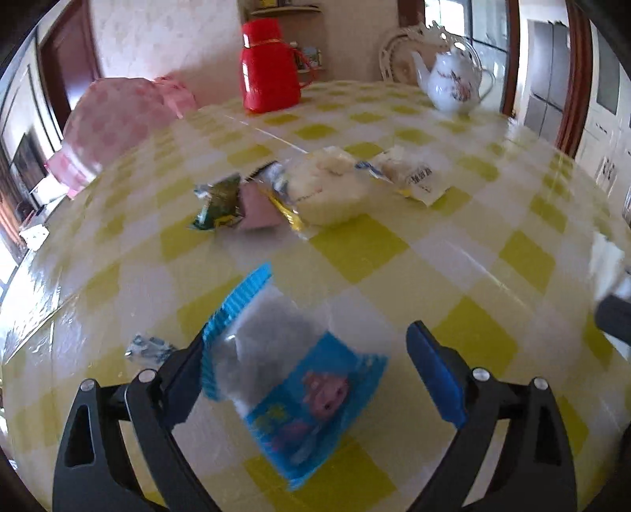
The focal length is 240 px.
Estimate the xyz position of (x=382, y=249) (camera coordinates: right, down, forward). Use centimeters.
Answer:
(4.8, -0.7, 16.9)

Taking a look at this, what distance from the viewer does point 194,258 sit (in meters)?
0.183

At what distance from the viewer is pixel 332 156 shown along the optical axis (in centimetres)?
17.7

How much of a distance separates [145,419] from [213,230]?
17.7cm

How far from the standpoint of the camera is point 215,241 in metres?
0.193

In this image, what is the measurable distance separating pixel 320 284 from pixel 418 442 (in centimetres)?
11.2

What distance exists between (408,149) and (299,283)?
0.783ft

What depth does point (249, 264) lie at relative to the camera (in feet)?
0.565

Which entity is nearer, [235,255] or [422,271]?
[422,271]

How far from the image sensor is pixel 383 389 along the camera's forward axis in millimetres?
108

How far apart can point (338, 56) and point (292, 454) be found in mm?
1476

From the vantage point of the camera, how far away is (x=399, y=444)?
87 mm

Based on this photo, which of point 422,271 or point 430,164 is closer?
point 422,271

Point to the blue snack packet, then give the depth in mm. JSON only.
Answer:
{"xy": [292, 390], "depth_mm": 84}

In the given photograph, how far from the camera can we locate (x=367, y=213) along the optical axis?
0.645 feet

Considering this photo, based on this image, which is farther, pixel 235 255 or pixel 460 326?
pixel 235 255

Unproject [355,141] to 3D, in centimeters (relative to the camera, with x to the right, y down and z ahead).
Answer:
(5.5, -16.1, 30.0)

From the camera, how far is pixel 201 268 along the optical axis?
17.4cm
